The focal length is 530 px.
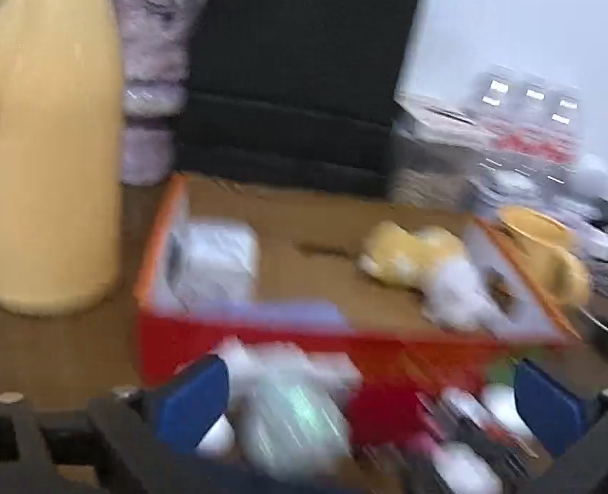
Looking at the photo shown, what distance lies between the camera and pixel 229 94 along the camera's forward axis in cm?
60.0

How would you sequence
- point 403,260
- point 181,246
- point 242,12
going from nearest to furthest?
1. point 181,246
2. point 403,260
3. point 242,12

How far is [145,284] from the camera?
13.73 inches

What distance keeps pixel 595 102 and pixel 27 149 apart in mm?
784

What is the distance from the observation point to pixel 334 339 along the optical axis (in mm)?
328

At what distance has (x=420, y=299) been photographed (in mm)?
514

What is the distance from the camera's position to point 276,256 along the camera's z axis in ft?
1.778

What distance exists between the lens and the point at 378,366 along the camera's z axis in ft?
1.128

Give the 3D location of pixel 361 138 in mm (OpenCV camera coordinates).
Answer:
(69, -131, 631)

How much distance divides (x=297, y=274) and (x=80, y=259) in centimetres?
21.1

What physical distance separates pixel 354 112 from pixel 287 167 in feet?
0.347

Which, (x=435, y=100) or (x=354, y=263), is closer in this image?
(x=354, y=263)

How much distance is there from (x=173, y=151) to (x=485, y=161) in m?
0.428

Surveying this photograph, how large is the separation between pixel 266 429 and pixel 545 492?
0.244 m

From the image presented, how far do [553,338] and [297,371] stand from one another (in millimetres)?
202

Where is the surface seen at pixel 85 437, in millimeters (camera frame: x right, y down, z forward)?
(-42, 35, 89)

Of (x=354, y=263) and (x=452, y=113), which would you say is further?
(x=452, y=113)

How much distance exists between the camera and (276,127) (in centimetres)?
62.0

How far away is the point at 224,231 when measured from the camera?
486 mm

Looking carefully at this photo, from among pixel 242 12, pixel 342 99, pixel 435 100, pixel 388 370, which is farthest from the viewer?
pixel 435 100

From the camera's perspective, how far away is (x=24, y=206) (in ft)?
1.179

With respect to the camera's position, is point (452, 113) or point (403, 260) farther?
point (452, 113)

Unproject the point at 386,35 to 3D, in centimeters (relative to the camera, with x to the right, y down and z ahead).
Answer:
(9.1, -24.3, 56.9)
